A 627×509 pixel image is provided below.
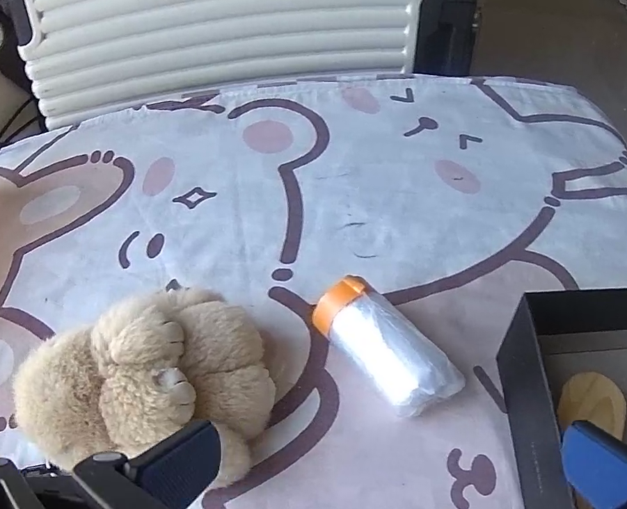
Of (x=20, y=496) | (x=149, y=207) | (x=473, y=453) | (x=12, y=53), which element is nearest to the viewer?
(x=20, y=496)

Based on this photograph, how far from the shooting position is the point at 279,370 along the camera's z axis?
12.51 inches

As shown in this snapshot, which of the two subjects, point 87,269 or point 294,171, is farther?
point 294,171

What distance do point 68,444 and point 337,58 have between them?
438mm

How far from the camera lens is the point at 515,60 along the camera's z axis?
0.92 m

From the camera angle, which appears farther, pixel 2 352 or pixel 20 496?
pixel 2 352

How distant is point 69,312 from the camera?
36.3cm

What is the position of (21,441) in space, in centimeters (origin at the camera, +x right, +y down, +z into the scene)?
(-20.4, 11.9, 29.7)

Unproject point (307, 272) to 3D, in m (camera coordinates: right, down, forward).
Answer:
(-0.005, 0.013, 0.368)

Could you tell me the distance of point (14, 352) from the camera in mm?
344

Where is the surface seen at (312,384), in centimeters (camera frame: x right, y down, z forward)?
(-0.1, 7.9, 31.0)

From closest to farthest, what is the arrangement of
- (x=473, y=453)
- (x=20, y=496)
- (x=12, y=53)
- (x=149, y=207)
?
1. (x=20, y=496)
2. (x=473, y=453)
3. (x=149, y=207)
4. (x=12, y=53)

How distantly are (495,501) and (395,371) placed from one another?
94mm

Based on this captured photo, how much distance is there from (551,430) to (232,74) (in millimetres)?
456

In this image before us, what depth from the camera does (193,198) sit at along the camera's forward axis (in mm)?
431

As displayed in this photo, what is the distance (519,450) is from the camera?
259 millimetres

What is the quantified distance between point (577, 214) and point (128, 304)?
347 millimetres

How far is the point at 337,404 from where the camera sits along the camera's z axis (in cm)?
30.0

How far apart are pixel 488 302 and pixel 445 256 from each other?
0.161 feet

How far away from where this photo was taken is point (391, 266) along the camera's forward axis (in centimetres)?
36.6

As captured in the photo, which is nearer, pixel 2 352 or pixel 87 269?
pixel 2 352

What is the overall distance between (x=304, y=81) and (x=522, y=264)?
0.29 meters

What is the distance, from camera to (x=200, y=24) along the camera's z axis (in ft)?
1.56
